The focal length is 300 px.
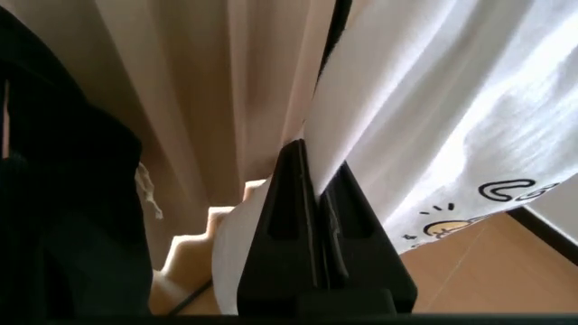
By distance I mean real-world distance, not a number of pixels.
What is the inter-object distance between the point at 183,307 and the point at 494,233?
4.572 feet

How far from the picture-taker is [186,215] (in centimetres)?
100.8

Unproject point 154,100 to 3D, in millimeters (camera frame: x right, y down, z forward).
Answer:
(-256, -123, 561)

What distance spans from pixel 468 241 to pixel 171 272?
1.293 meters

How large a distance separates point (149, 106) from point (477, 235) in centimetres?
145.0

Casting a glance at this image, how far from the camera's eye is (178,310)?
104.3cm

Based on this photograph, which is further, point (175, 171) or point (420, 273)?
point (420, 273)

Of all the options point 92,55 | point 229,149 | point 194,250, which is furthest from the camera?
point 194,250

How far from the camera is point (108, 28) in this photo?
406mm

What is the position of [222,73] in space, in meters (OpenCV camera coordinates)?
(-0.140, -0.198, 0.636)

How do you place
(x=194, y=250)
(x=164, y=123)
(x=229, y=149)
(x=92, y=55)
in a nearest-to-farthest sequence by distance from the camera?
1. (x=92, y=55)
2. (x=164, y=123)
3. (x=229, y=149)
4. (x=194, y=250)

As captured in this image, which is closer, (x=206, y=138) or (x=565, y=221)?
(x=206, y=138)

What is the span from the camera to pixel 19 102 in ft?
0.847

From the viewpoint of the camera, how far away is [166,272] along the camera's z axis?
113.3 centimetres

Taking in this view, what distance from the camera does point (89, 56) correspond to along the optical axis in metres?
0.428

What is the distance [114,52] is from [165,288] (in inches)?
37.10

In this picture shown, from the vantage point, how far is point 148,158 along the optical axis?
0.661 meters

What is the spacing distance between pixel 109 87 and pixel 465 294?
1.399 meters

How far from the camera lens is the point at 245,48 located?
0.617 meters

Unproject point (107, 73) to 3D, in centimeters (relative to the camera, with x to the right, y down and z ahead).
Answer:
(-28.6, -14.5, 46.0)

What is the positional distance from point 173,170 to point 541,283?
153.1 centimetres

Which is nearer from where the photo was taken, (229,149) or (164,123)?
(164,123)

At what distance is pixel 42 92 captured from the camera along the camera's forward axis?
26.8 centimetres
